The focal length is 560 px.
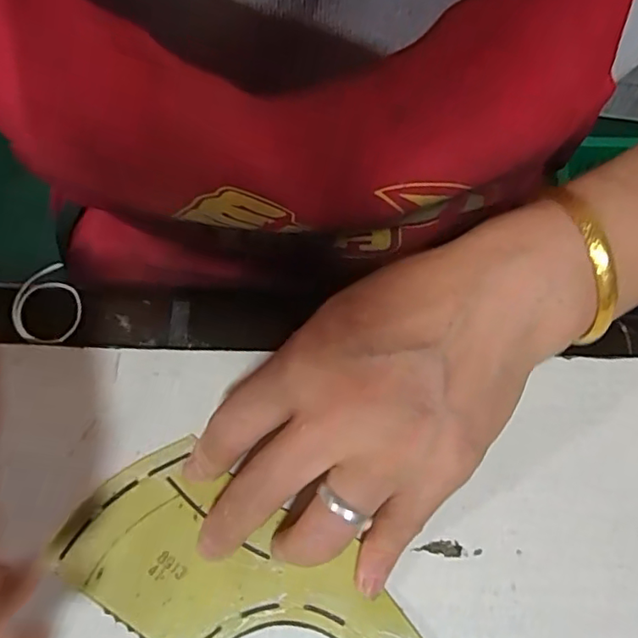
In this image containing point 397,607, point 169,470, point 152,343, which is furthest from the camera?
point 152,343

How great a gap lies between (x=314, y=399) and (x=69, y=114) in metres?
0.120

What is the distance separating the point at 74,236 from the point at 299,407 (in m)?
0.252

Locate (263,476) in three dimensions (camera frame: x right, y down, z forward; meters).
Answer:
(-0.019, 0.055, 0.190)

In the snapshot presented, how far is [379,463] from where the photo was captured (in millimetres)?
182

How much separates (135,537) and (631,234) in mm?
228

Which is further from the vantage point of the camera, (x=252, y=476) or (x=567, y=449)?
(x=567, y=449)

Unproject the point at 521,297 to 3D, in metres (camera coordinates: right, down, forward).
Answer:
(0.072, -0.007, 0.196)

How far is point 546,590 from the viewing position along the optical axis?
0.221 metres

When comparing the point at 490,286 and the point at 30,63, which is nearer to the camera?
the point at 30,63

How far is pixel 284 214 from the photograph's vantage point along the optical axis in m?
0.213

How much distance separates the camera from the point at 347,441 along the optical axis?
0.607 ft

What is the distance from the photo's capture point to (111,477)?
0.239m

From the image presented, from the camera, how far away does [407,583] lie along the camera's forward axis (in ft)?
0.730

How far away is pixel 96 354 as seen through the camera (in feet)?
0.852

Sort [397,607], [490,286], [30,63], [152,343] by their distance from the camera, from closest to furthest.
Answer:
1. [30,63]
2. [490,286]
3. [397,607]
4. [152,343]

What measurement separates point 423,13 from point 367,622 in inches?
8.48

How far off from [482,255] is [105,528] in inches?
7.28

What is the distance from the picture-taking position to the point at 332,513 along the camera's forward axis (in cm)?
18.5

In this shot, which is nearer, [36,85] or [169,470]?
[36,85]

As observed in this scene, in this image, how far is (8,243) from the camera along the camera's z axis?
53.1 cm

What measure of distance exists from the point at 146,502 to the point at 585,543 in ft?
0.612

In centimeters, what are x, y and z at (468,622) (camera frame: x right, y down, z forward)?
(6.1, 12.3, 21.7)
